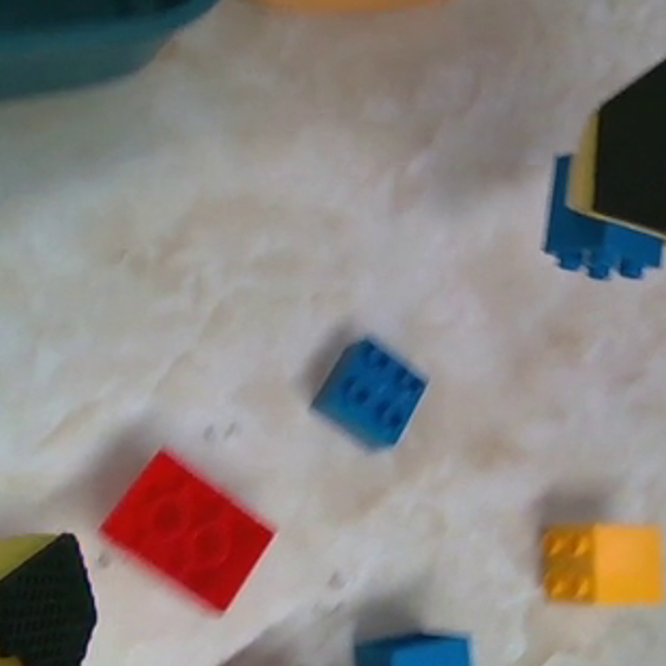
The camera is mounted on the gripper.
If the wrist camera were rolled a half turn about its viewing axis before the shot, which side of the yellow brick at pixel <592, 562> would the blue brick at pixel <369, 397> appear on, left or right? Answer: right
In a swap of the blue brick at pixel <369, 397> and the yellow brick at pixel <592, 562>, is the blue brick at pixel <369, 397>'s trip across the image toward the left or right? Answer: right
